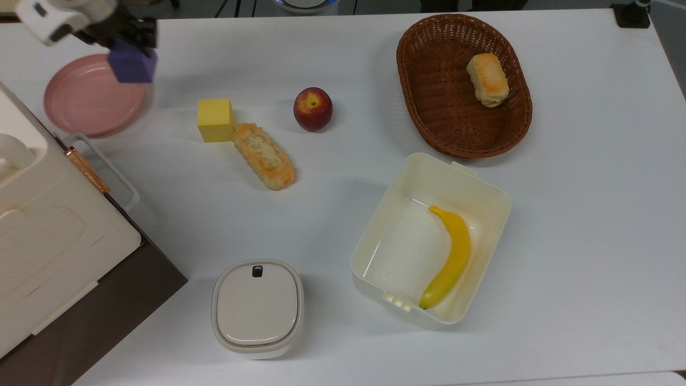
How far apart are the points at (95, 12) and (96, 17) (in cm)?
1.1
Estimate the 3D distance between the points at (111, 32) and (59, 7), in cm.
9.4
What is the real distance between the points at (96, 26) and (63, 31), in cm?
4.9
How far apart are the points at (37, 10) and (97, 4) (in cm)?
7.6
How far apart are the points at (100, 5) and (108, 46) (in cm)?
18.1
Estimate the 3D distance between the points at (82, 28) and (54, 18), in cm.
7.2
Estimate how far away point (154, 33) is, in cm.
74.7
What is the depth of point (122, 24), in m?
0.709
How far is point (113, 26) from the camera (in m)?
0.695
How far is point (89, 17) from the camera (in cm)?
64.0
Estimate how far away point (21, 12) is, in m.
0.625
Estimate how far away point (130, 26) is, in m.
0.730
